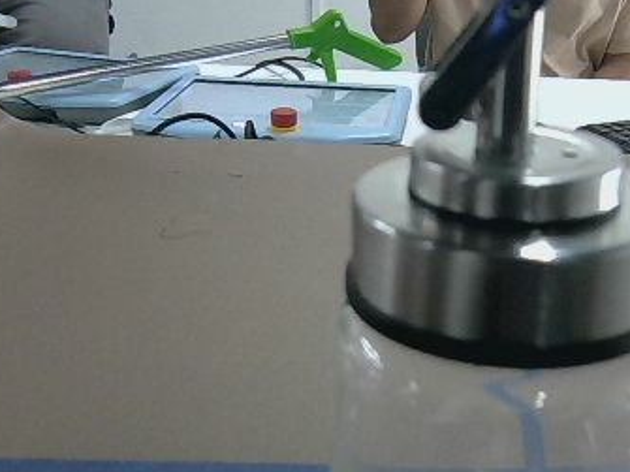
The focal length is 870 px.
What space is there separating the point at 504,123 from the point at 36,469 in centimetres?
26.5

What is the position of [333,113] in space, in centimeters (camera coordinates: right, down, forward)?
(2.3, -14.3, 103.4)

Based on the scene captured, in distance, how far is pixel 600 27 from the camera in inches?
60.93

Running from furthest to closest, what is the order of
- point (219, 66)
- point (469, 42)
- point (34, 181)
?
point (219, 66), point (34, 181), point (469, 42)

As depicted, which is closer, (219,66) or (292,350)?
(292,350)

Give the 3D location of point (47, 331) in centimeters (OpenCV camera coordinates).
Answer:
(-12.5, 4.6, 42.6)

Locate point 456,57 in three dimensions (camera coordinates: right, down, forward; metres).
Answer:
(0.020, -0.026, 0.126)

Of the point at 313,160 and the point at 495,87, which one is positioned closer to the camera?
the point at 495,87

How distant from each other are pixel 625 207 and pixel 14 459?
279 millimetres

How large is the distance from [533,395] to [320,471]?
215mm

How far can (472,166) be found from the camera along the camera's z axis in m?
0.12

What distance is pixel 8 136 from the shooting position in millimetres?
688

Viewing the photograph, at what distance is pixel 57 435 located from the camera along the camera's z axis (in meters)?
0.35

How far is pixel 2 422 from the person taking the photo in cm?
36.0

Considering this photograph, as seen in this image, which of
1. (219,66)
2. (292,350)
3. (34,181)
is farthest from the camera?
(219,66)

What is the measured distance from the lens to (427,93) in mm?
129

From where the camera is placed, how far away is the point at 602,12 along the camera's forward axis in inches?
60.35

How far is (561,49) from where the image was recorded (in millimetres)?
1553

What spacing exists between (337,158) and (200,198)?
12.2 cm

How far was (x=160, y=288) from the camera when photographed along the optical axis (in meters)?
0.47

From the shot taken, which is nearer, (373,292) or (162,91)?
(373,292)

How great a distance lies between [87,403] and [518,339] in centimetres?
28.7

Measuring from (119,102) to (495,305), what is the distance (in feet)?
3.27
